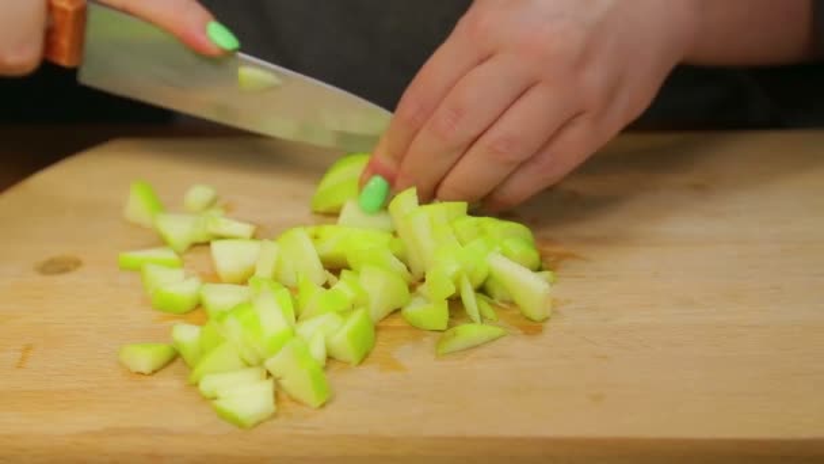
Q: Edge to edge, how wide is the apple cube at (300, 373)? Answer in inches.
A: 0.6 in.
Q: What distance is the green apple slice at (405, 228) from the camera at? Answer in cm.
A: 59.4 cm.
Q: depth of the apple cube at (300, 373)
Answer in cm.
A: 51.7 cm.
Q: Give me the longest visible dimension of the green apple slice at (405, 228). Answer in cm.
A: 3.7 cm.
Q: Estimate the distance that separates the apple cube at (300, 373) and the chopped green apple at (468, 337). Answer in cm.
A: 6.8 cm.
